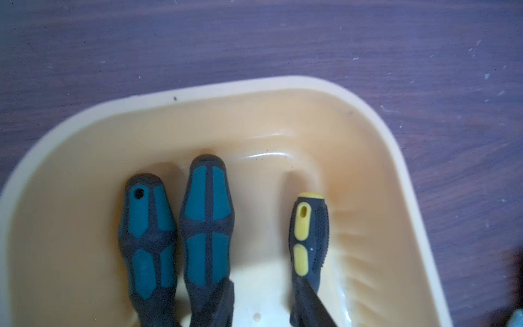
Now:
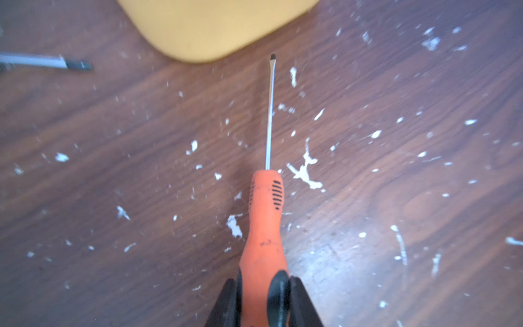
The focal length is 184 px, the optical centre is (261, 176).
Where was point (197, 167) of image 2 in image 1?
out of view
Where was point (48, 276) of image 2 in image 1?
out of view
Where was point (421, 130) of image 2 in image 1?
out of view
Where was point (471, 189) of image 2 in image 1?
out of view
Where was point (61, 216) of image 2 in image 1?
out of view
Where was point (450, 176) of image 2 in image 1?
out of view
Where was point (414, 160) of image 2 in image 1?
out of view
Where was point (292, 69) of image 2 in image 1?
out of view
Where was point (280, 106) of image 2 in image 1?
out of view
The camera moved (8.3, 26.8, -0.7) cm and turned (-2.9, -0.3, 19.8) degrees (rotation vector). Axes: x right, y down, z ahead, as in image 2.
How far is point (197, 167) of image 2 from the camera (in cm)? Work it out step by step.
Same point in image 1: out of view, so can't triangulate
Estimated depth ≈ 11.8 cm
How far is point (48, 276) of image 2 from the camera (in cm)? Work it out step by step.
Same point in image 1: out of view, so can't triangulate
Estimated depth ≈ 10.4 cm
